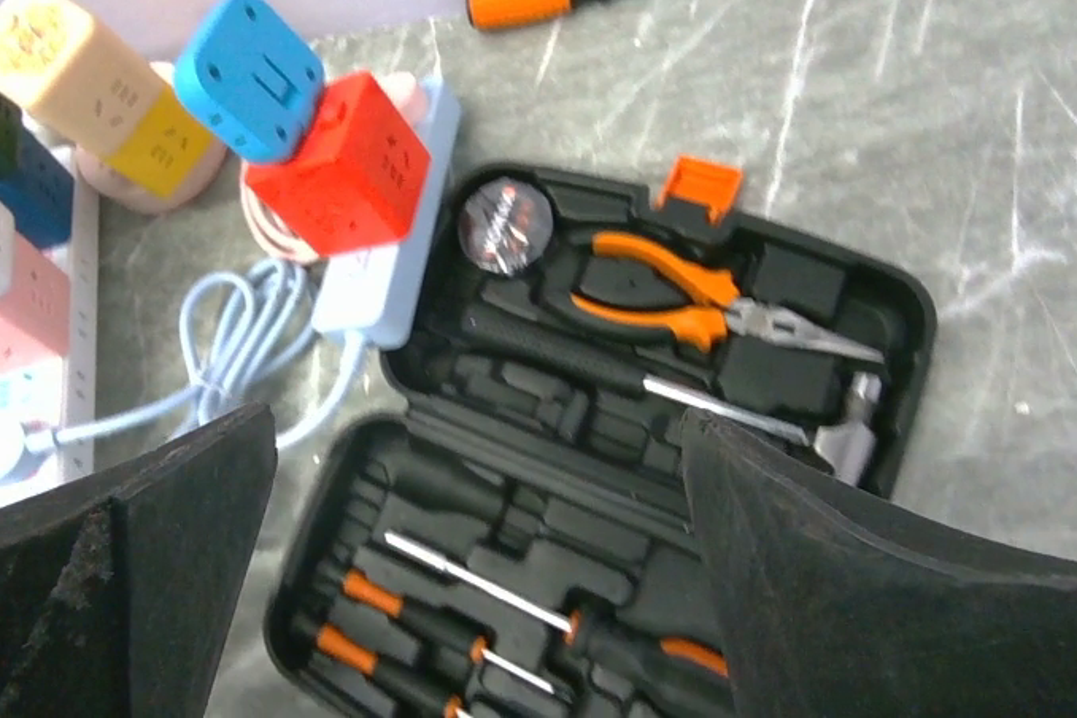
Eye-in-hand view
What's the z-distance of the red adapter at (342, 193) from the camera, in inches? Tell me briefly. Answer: In camera coordinates, the red adapter at (342, 193) has a depth of 12.4 inches.
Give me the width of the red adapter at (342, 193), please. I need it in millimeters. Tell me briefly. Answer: The estimated width of the red adapter at (342, 193) is 78 millimeters.
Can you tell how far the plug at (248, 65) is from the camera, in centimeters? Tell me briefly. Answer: The depth of the plug at (248, 65) is 29.0 centimeters.
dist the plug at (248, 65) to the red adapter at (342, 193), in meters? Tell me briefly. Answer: distance from the plug at (248, 65) to the red adapter at (342, 193) is roughly 0.065 meters
